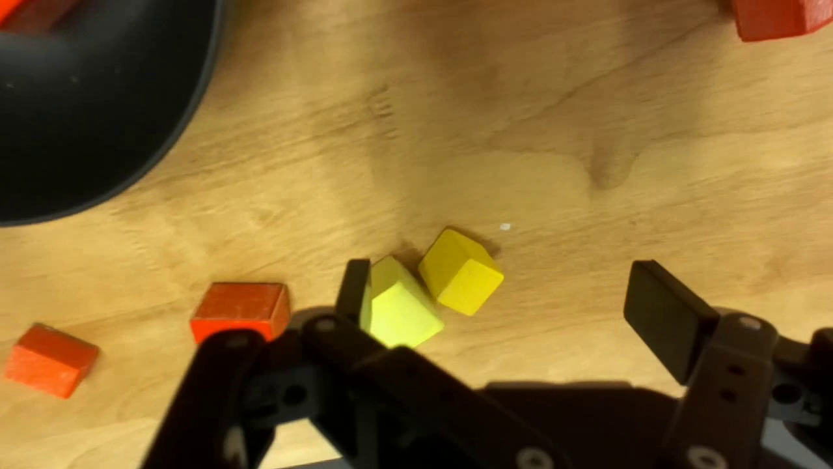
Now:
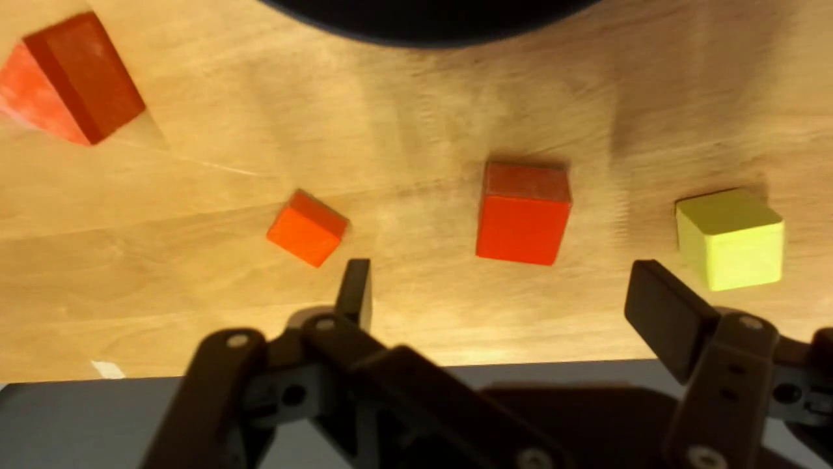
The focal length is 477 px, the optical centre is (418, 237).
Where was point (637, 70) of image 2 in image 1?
[309, 199]
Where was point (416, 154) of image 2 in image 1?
[142, 281]
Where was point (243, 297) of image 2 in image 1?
[14, 432]
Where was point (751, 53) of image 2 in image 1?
[395, 180]
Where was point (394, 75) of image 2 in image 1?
[96, 215]
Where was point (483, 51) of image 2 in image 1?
[170, 191]
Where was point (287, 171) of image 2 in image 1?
[21, 307]
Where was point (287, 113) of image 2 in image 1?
[3, 254]
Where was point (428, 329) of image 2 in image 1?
hidden
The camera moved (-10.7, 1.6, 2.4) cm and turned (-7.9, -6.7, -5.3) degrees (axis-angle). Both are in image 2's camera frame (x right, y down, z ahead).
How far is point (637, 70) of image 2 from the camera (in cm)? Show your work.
In image 1: (309, 199)
Lens distortion: small
With the camera's turn undone = (309, 199) rotated by (7.9, 6.7, 5.3) degrees = (372, 126)
Parallax in x = 372 − 637 = -265 px
Pixels from centre = 372 − 418 = -46 px
Depth = (focal length × move right − pixels from centre × move ahead) / parallax = (477 × (-10.7) − (-46) × 2.4) / (-265) = (-5103.9 − (-110.4)) / (-265) = -4993.5 / (-265) = 18.8 cm
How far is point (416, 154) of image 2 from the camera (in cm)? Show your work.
In image 1: (142, 281)
Lens distortion: small
With the camera's turn undone = (142, 281) rotated by (7.9, 6.7, 5.3) degrees = (212, 193)
Parallax in x = 212 − 416 = -204 px
Pixels from centre = 212 − 418 = -206 px
Depth = (focal length × move right − pixels from centre × move ahead) / parallax = (477 × (-10.7) − (-206) × 2.4) / (-204) = (-5103.9 − (-494.4)) / (-204) = -4609.5 / (-204) = 22.6 cm
